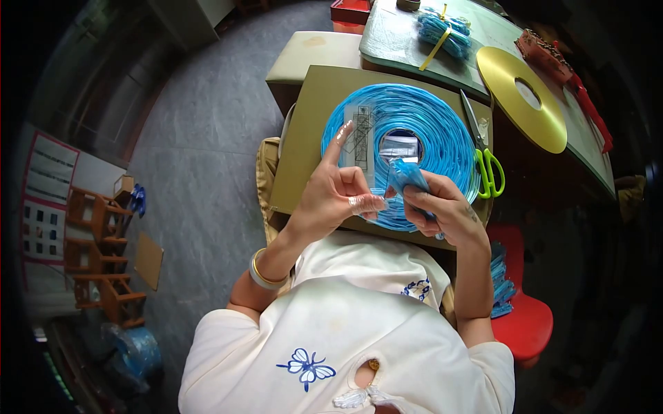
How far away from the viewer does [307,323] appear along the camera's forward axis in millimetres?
200

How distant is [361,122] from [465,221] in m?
0.256

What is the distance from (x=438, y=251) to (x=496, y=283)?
31.6 centimetres

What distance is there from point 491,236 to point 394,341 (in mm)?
1036

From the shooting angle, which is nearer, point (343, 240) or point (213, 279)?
point (343, 240)

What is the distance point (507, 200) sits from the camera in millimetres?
851

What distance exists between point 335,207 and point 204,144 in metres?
1.296

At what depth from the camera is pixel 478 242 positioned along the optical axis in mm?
200

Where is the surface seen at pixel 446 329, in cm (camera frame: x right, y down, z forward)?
(13.4, 14.2, 20.3)

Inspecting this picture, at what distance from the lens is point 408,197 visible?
8.64 inches

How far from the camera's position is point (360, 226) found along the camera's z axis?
403mm

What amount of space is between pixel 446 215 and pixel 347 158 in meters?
0.211

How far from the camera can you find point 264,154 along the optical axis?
42.1 centimetres

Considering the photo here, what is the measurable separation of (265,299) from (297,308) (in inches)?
3.75

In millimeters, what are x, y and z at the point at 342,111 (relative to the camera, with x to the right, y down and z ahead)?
(11, -190, 364)

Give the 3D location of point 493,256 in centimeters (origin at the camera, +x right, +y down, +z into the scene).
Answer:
(50.7, 13.9, 53.4)

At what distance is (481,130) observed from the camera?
37.5 centimetres

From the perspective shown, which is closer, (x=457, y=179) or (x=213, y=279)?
(x=457, y=179)

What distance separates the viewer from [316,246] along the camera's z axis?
38.9 cm

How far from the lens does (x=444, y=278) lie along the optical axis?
1.195 ft
